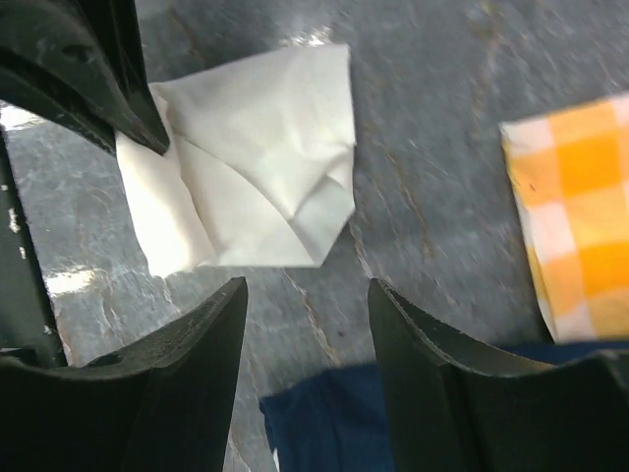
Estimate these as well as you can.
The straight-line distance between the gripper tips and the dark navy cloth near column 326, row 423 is 8.2 cm.
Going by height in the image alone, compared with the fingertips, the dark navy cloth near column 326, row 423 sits lower.
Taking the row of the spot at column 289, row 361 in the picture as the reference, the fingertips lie above it.
